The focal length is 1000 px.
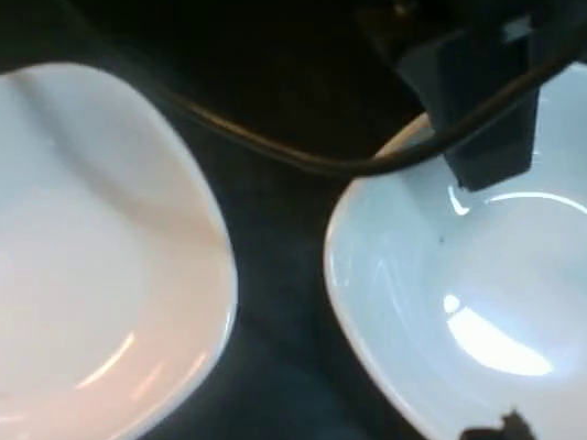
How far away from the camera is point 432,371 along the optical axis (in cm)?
31.6

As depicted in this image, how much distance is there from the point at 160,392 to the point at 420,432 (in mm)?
84

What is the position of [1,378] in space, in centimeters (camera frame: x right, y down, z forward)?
(-9.4, 5.1, 33.0)

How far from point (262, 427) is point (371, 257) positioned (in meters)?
0.066

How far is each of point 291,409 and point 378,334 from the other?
40mm

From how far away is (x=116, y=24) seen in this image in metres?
0.375

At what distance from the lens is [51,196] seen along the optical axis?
1.134ft

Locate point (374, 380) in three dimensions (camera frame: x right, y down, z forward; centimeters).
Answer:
(2.5, 4.9, 30.2)

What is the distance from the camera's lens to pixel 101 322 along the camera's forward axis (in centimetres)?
33.3

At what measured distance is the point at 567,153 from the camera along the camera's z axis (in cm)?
33.3

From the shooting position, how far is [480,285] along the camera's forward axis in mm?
331

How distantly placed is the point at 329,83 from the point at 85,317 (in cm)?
11.8

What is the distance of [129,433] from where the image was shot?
305 millimetres

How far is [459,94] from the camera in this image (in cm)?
25.2

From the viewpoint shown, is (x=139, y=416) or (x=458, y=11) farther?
(x=139, y=416)

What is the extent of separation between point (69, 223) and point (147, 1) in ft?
0.299

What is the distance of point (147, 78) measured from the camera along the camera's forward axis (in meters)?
0.344

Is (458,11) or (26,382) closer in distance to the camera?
(458,11)

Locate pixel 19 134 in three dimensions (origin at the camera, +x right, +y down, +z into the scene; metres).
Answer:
(-0.091, -0.028, 0.343)

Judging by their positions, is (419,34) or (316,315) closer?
(419,34)

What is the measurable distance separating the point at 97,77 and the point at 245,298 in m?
0.087
